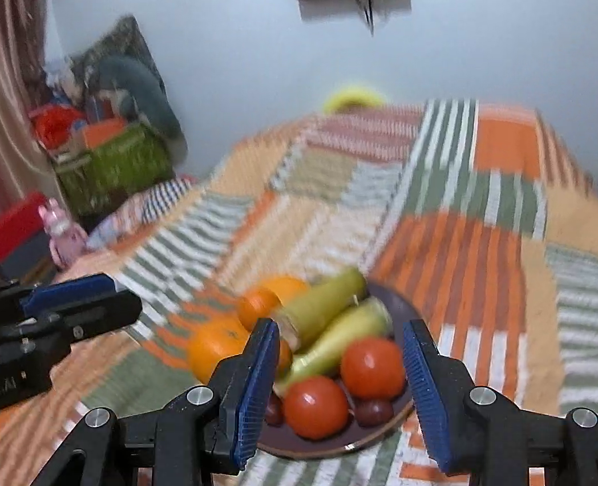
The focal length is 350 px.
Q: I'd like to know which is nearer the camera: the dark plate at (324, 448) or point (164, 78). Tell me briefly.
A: the dark plate at (324, 448)
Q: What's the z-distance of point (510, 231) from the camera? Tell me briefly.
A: Roughly 0.390 m from the viewpoint.
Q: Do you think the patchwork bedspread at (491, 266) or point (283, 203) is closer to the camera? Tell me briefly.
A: the patchwork bedspread at (491, 266)
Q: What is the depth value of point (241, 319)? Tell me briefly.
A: The depth is 0.294 m.
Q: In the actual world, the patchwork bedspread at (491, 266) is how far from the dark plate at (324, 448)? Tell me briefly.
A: Just about 0.263 m.
